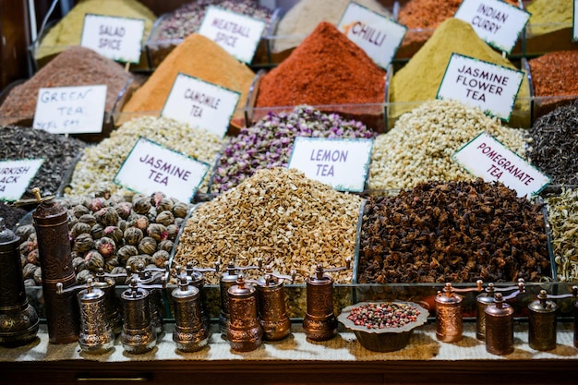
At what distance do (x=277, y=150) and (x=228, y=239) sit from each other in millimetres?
735

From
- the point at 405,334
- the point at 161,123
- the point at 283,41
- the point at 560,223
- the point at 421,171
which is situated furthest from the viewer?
the point at 283,41

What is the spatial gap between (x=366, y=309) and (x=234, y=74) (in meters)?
1.87

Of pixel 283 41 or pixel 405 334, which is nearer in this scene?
pixel 405 334

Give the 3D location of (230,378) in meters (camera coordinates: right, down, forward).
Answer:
(-0.16, 0.50, 1.97)

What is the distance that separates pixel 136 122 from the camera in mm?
3229

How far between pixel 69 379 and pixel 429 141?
1494 millimetres

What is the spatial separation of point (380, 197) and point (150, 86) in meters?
1.54

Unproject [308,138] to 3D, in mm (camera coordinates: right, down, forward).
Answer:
(76, -206, 2820)

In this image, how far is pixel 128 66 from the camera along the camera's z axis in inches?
151

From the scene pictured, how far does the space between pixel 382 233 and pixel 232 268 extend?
0.47 m

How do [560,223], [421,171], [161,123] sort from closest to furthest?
[560,223]
[421,171]
[161,123]

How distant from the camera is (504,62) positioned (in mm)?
3225

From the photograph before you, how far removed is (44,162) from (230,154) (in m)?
0.77

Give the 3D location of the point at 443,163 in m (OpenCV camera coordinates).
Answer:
(0.55, -0.10, 2.61)

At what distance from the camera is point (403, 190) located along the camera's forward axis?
2330 mm

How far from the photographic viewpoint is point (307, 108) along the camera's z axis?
3098 millimetres

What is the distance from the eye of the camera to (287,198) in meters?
2.30

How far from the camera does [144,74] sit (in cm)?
387

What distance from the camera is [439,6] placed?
3.76m

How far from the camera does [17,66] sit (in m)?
3.86

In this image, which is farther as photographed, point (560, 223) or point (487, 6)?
point (487, 6)

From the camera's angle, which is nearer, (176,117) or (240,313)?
(240,313)
